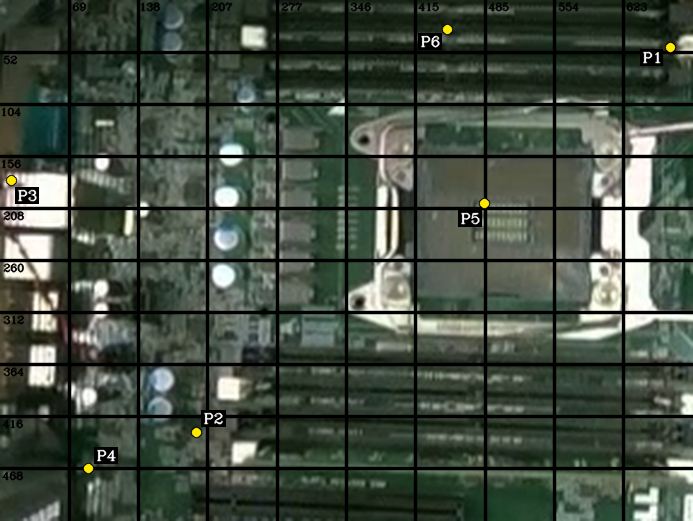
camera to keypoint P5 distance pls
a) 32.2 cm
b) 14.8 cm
a) 32.2 cm
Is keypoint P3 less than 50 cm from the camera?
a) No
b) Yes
b) Yes
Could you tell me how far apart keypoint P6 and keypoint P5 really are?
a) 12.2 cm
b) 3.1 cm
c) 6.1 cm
c) 6.1 cm
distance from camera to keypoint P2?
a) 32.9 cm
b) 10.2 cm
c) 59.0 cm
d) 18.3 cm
a) 32.9 cm
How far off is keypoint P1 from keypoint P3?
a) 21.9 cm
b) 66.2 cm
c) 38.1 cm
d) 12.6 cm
a) 21.9 cm
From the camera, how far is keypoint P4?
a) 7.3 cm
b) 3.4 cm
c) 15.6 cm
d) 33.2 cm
d) 33.2 cm
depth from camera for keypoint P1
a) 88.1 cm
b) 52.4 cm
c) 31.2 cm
c) 31.2 cm
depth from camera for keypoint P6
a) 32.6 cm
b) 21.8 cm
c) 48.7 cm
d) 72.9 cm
a) 32.6 cm
